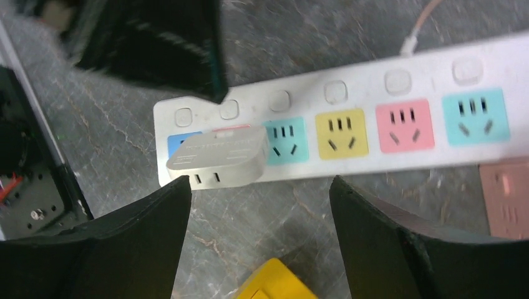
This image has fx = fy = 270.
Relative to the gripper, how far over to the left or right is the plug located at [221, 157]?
It comes to 2.5 centimeters to the left.
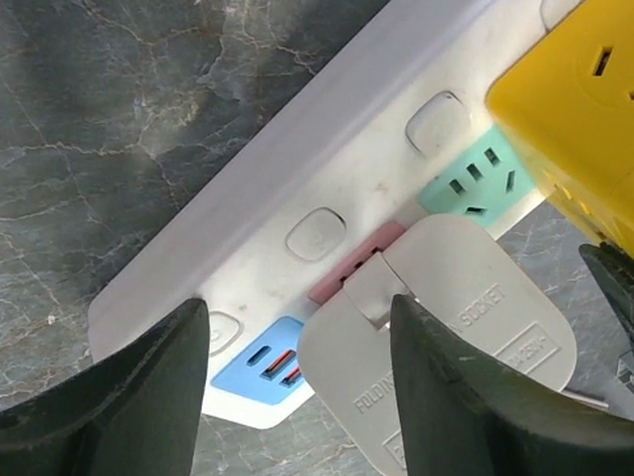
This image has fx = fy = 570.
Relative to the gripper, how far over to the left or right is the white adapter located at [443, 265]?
It comes to 3.9 centimeters to the right.
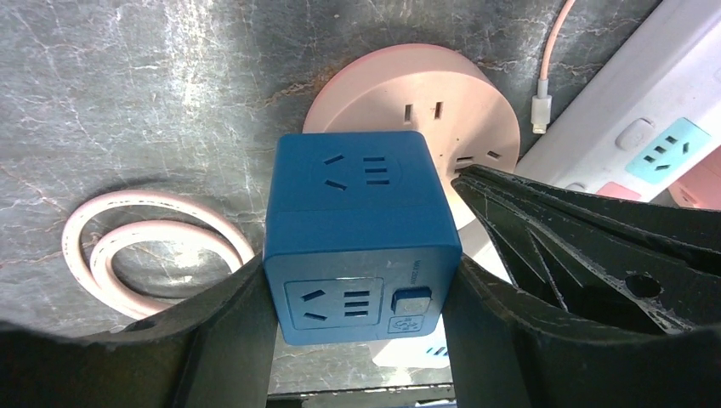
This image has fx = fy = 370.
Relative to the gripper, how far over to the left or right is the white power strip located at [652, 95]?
It comes to 13.0 centimeters to the right.
